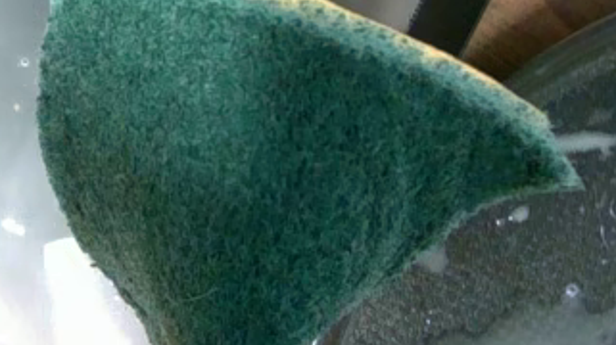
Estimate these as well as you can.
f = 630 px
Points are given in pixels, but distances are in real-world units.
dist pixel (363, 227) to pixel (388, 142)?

1.0 centimeters

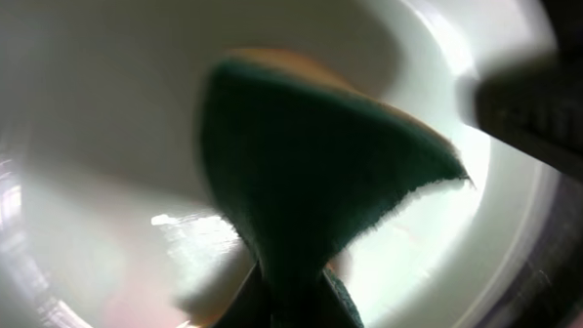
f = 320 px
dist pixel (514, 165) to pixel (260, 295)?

11.8 centimeters

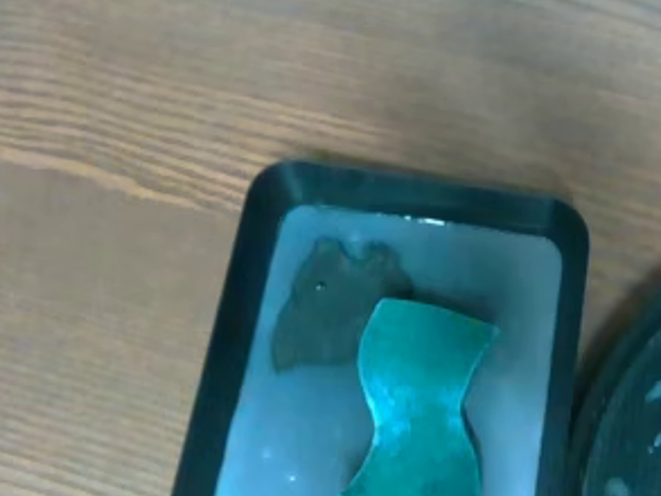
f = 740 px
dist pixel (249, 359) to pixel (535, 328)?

16.1 centimeters

